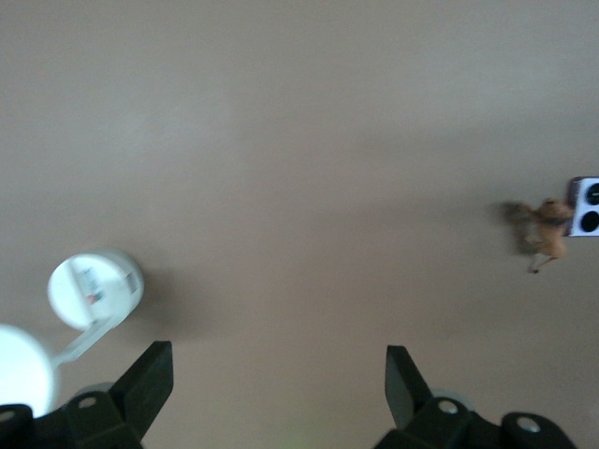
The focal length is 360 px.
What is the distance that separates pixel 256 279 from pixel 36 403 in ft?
0.952

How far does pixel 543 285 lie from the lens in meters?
0.549

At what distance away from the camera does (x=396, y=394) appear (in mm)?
133

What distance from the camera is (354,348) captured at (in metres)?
0.576

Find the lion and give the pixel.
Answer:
(547, 230)

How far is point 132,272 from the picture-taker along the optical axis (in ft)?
1.742

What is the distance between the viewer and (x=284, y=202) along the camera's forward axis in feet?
1.697

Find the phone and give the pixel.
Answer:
[586,207]

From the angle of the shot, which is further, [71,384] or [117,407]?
[71,384]

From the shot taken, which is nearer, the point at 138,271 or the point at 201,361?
the point at 138,271

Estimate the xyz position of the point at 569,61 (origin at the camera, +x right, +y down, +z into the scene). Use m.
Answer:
(0.348, -0.218, 0.469)

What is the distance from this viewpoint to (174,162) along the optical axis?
1.649 feet

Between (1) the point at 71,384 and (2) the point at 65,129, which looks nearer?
(2) the point at 65,129

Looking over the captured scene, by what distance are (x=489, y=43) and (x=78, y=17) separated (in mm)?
528

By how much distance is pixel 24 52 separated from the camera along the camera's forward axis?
46.7cm

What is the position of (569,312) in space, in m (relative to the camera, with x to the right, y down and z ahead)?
(0.417, 0.132, 0.560)

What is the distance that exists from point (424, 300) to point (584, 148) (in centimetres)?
30.6

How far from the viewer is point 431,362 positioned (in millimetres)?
582

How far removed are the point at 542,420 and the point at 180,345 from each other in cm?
56.1
